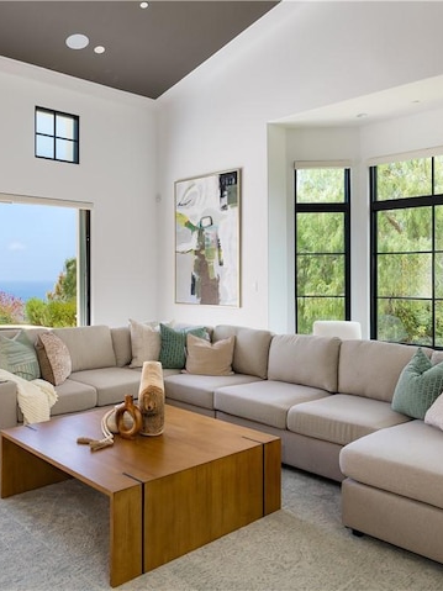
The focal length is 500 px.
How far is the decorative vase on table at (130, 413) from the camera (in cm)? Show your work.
Edge pixels: (126, 395), (130, 438)
Real span ≈ 23.6 cm
Span in the image = √((130 - 126)² + (438 - 395)²) = 43 px
Depth = focal length · real span / span in the image = 500 · 23.6 / 43 = 274.4 cm
